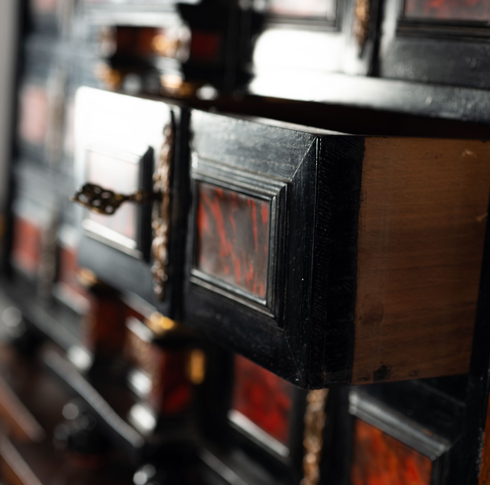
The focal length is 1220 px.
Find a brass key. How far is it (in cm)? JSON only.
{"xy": [106, 199], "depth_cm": 68.3}
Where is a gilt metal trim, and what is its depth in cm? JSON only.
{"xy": [161, 214], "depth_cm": 69.6}
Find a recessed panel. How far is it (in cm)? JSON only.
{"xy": [233, 238], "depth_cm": 63.3}
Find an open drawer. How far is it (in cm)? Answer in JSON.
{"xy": [131, 193], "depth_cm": 71.2}
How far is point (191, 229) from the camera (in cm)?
67.5
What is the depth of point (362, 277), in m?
0.578
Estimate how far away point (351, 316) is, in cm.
57.9
